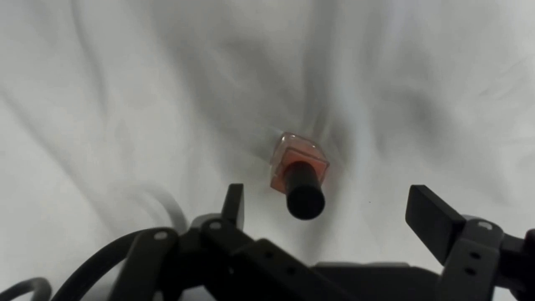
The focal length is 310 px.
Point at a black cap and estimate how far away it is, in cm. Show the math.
Pixel: (305, 199)
Edges: (286, 195), (320, 185)
Apparent size = sqrt((320 - 286)^2 + (195 - 185)^2) = 35 px
Physical size ≈ 1.6 cm
Distance = focal length * physical size / apparent size = 310 * 1.6 / 35 = 14.2 cm
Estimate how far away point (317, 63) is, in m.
0.20
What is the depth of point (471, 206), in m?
0.22
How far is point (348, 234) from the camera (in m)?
0.23
